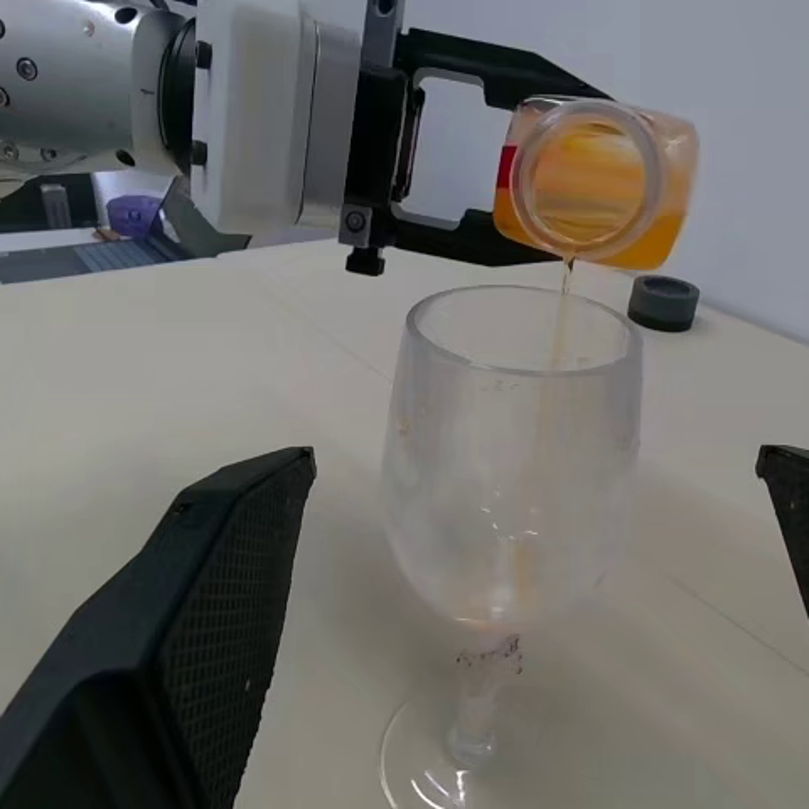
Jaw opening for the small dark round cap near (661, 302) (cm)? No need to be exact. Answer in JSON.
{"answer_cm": 6}
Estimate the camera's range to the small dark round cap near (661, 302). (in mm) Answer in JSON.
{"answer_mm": 617}
